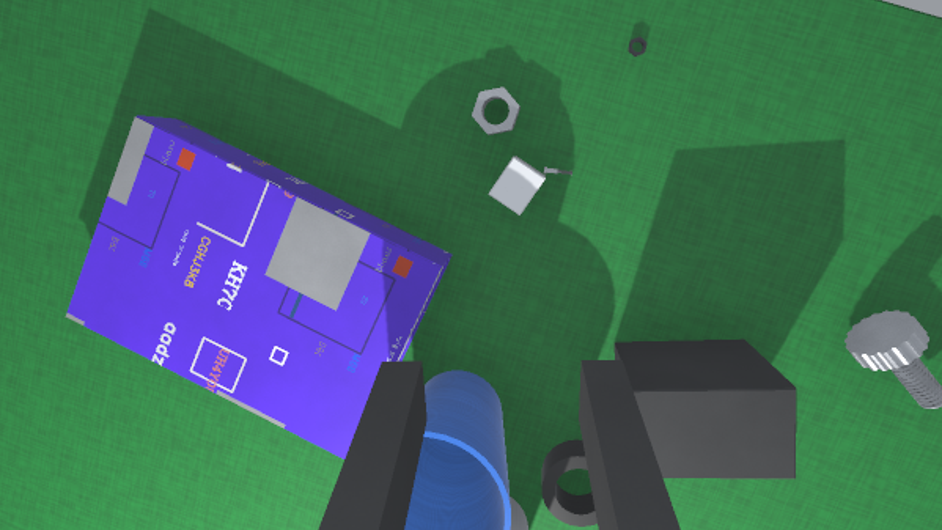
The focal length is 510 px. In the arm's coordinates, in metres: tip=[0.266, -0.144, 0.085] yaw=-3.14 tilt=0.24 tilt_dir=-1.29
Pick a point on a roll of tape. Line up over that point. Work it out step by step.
Roll of tape: pixel (562, 499)
Spot straight below the gripper: (523, 272)
Gap right in the image ≈ 0.025 m
Gap up in the image ≈ -0.151 m
Image right, in the arm's axes = (cos(yaw), sin(yaw)) = (cos(-3.14), sin(-3.14)) = (-1.000, -0.002)
Image up, in the arm's axes = (-sin(yaw), cos(yaw)) = (0.002, -1.000)
Move = gap right · image right + gap up · image up = 0.025 · (-1.000, -0.002) + (-0.151) · (0.002, -1.000) = (-0.025, 0.151) m
Goal = tip + move = (0.266, -0.144) + (-0.025, 0.151) = (0.241, 0.007) m
Length of the move = √((-0.025)² + 0.151²) = 0.153 m
Already lined up (within 0.02 m)? 0.153 ≥ 0.02, so no
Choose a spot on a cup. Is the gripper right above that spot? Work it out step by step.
Cup: pixel (456, 486)
Spot straight below the gripper: (523, 272)
Gap right in the image ≈ -0.041 m
Gap up in the image ≈ -0.128 m
Image right, in the arm's axes = (cos(yaw), sin(yaw)) = (cos(-3.14), sin(-3.14)) = (-1.000, -0.002)
Image up, in the arm's axes = (-sin(yaw), cos(yaw)) = (0.002, -1.000)
Move = gap right · image right + gap up · image up = -0.041 · (-1.000, -0.002) + (-0.128) · (0.002, -1.000) = (0.041, 0.128) m
Goal = tip + move = (0.266, -0.144) + (0.041, 0.128) = (0.307, -0.016) m
Length of the move = √(0.041² + 0.128²) = 0.134 m
Lined up (within 0.02 m)? 0.134 ≥ 0.02, so no
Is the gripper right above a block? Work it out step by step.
Block: pixel (518, 184)
Spot straight below the gripper: (523, 272)
Gap right in the image ≈ -0.001 m
Gap up in the image ≈ 0.059 m
Image right, in the arm's axes = (cos(yaw), sin(yaw)) = (cos(-3.14), sin(-3.14)) = (-1.000, -0.002)
Image up, in the arm's axes = (-sin(yaw), cos(yaw)) = (0.002, -1.000)
Move = gap right · image right + gap up · image up = -0.001 · (-1.000, -0.002) + 0.059 · (0.002, -1.000) = (0.001, -0.059) m
Goal = tip + move = (0.266, -0.144) + (0.001, -0.059) = (0.267, -0.203) m
Length of the move = √(0.001² + (-0.059)²) = 0.059 m
Lined up (within 0.02 m)? 0.059 ≥ 0.02, so no
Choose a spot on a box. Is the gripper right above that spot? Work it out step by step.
Box: pixel (713, 408)
Spot straight below the gripper: (523, 272)
Gap right in the image ≈ 0.099 m
Gap up in the image ≈ -0.054 m
Image right, in the arm's axes = (cos(yaw), sin(yaw)) = (cos(-3.14), sin(-3.14)) = (-1.000, -0.002)
Image up, in the arm's axes = (-sin(yaw), cos(yaw)) = (0.002, -1.000)
Move = gap right · image right + gap up · image up = 0.099 · (-1.000, -0.002) + (-0.054) · (0.002, -1.000) = (-0.099, 0.054) m
Goal = tip + move = (0.266, -0.144) + (-0.099, 0.054) = (0.167, -0.090) m
Length of the move = √((-0.099)² + 0.054²) = 0.113 m
Lined up (within 0.02 m)? 0.113 ≥ 0.02, so no
